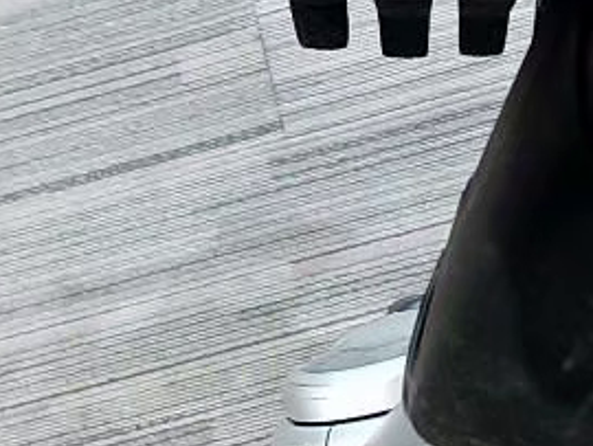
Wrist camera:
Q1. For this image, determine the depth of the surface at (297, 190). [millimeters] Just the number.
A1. 652

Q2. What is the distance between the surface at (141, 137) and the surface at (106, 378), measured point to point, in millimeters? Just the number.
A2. 230

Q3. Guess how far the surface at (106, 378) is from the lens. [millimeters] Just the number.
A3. 694

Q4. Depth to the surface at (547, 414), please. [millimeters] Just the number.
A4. 79

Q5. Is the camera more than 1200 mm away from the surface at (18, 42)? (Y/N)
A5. N

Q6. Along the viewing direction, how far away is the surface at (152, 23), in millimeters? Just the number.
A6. 711

